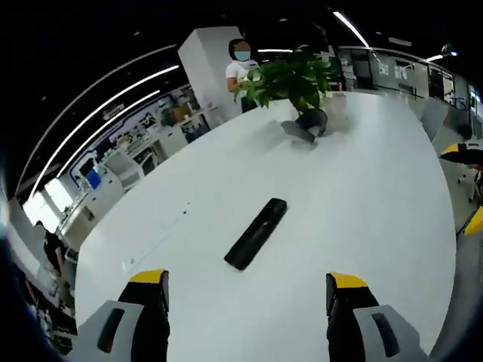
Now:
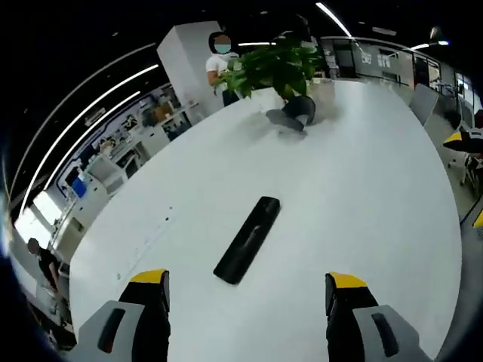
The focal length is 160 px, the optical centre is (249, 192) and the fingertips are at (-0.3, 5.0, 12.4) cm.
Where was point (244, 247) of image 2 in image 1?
[253, 239]
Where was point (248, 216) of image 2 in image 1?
[258, 214]
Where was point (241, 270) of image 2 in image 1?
[248, 259]
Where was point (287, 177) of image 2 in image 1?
[295, 183]
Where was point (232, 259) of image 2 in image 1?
[242, 248]
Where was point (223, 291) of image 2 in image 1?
[230, 277]
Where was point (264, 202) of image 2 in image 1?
[273, 203]
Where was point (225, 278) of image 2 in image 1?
[234, 264]
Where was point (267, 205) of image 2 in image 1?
[276, 206]
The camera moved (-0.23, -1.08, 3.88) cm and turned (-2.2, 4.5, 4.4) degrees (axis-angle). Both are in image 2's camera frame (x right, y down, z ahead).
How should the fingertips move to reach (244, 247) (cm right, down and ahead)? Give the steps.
In image 1: (253, 239)
Lens distortion: too large to triangulate
Estimated depth ~ 22.5 cm
Right of the camera ~ -0.8 cm
Down from the camera ~ 8.1 cm
From the fingertips = (right, down, depth) - fingertips = (-0.8, 8.1, 22.5) - (-0.3, 5.0, 12.4) = (-0.5, 3.1, 10.1) cm
Between the fingers? no
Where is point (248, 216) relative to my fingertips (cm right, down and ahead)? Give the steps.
In image 1: (258, 214)
Lens distortion: small
With the camera's turn undone = (258, 214) rotated by (2.2, -4.5, -4.4) degrees = (247, 207)
Shift in y = 207 - 216 = -9 px, too small to triangulate
Estimated depth ~ 26.2 cm
Right of the camera = (x - centre x) * depth / focal length = (248 - 249) * 26.2 / 160 = -0.2 cm
Down from the camera = (y - centre y) * depth / focal length = (216 - 192) * 26.2 / 160 = 3.9 cm
From the fingertips = (right, down, depth) - fingertips = (-0.2, 3.9, 26.2) - (-0.3, 5.0, 12.4) = (0.1, -1.1, 13.8) cm
Between the fingers? no
